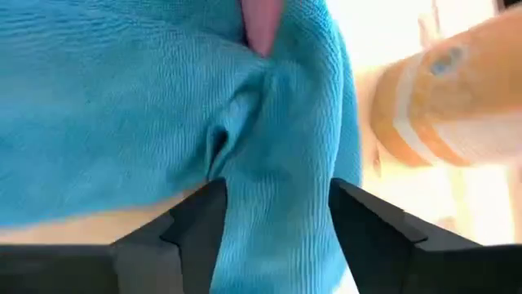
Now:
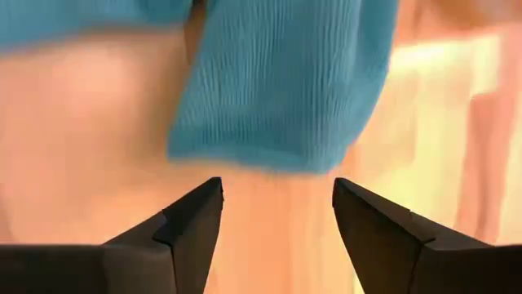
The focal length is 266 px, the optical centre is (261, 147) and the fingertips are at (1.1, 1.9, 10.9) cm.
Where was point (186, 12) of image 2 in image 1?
[199, 180]
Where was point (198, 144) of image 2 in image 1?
out of view
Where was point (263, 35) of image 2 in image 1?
[259, 207]
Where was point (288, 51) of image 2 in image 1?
[278, 220]
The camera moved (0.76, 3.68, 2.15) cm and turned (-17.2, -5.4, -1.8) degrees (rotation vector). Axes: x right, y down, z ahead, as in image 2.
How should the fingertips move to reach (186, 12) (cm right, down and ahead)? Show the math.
Same point in image 1: (199, 180)
Lens distortion: small
Without the rotation = (199, 180) rotated by (17.2, 5.4, 1.8) degrees = (225, 98)
Disparity in y = 98 − 12 = 86 px
Pixels from centre = 98 − 147 = -49 px
Depth = (focal length × move down − pixels from centre × move ahead) ÷ disparity = (266 × 3.68 − (-49) × 2.15) ÷ 86 = (978.88 − (-105.35)) ÷ 86 = 1084.23 ÷ 86 = 12.6 cm
Right of the camera = (x − centre x) × depth ÷ focal length = (186 − 261) × 12.6 ÷ 266 = -3.6 cm
Down from the camera = (y − centre y) × depth ÷ focal length = (12 − 147) × 12.6 ÷ 266 = -6.4 cm
From the fingertips = (right, down, depth) − fingertips = (-3.6, -6.4, 12.6) − (1.1, 1.9, 10.9) = (-4.7, -8.3, 1.7) cm
Between the fingers? no
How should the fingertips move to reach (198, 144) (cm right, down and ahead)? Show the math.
Same point in image 1: out of view, so can't triangulate
Depth by eye ≈ 12.2 cm
Right of the camera = (x − centre x) × depth ÷ focal length = (198 − 261) × 12.2 ÷ 266 = -2.9 cm
Down from the camera = (y − centre y) × depth ÷ focal length = (144 − 147) × 12.2 ÷ 266 = -0.1 cm
From the fingertips = (right, down, depth) − fingertips = (-2.9, -0.1, 12.2) − (1.1, 1.9, 10.9) = (-4.0, -2.0, 1.3) cm
Between the fingers? no
